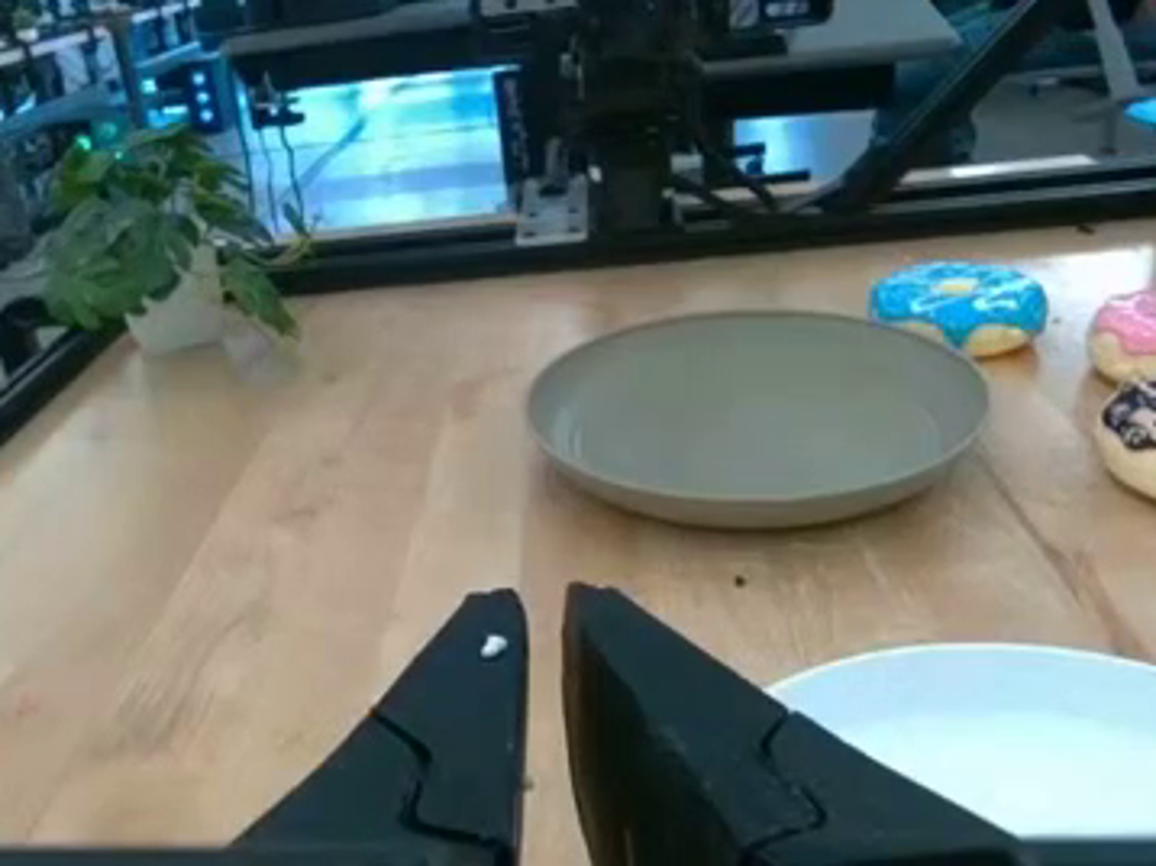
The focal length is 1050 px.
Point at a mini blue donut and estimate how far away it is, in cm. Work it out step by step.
Position in the image: (976, 305)
Opposite edges: (887, 278), (1040, 329)
Apparent size = sqrt((1040 - 887)**2 + (329 - 278)**2) = 161 px
True size ~ 7.8 cm
Depth = focal length * true size / apparent size = 1050 * 7.8 / 161 = 50.9 cm
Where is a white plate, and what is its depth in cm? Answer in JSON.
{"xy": [1089, 744], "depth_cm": 27.5}
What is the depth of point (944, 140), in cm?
70.0
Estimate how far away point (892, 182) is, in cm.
71.4
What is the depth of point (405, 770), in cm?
6.7
